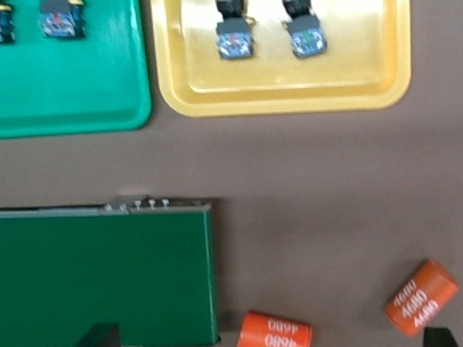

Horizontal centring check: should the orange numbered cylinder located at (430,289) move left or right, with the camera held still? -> left
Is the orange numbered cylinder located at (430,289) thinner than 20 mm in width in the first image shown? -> No.
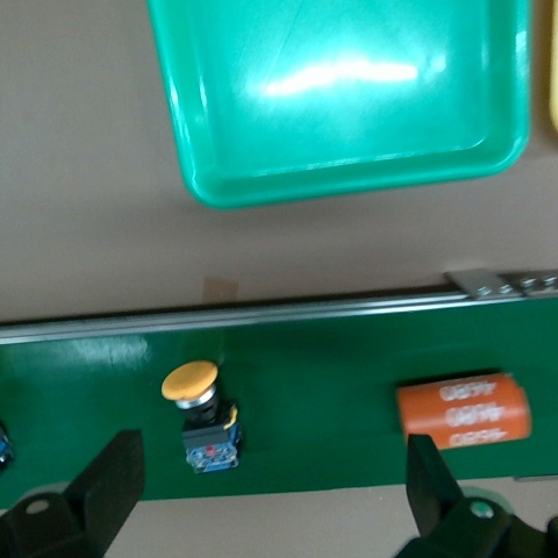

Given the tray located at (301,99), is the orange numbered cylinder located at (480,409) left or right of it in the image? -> right
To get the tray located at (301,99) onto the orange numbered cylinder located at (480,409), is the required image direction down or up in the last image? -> down
